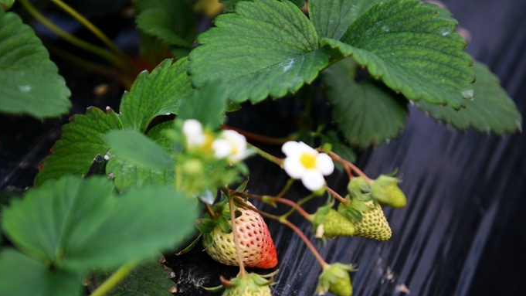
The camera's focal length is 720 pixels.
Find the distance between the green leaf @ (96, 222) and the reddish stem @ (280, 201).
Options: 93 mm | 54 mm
93 mm
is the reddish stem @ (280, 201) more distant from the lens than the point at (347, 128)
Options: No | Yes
No
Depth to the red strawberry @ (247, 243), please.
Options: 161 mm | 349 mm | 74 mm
349 mm
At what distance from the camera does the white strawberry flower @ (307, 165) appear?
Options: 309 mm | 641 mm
309 mm
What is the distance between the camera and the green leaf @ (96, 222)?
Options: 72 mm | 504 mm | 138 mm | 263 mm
263 mm
